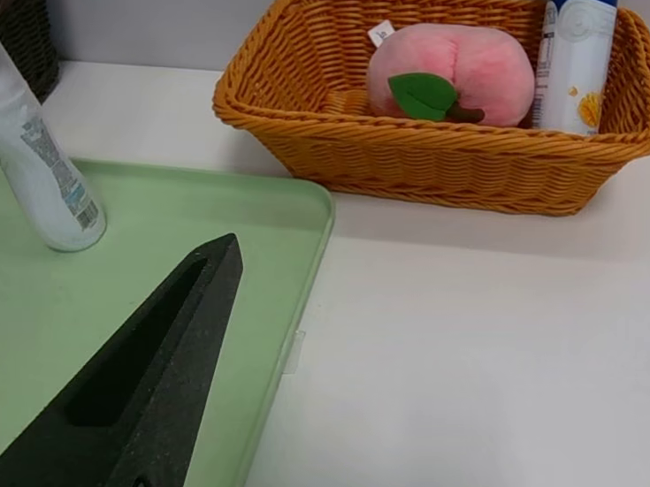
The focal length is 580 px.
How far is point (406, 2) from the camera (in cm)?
47.1
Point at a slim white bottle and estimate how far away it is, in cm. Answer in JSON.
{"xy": [24, 158], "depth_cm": 34.1}
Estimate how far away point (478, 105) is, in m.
0.395
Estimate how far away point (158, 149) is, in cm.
48.2
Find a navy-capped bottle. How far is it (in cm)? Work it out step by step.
Location: (576, 53)
Edges: (542, 37), (612, 46)
Apparent span = √((612 - 542)² + (46 - 37)²) = 71 px
Physical span ≈ 4.8 cm
Depth = focal length × physical span / apparent span = 580 × 4.8 / 71 = 39.2 cm
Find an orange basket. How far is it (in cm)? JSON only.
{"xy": [439, 167], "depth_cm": 38.4}
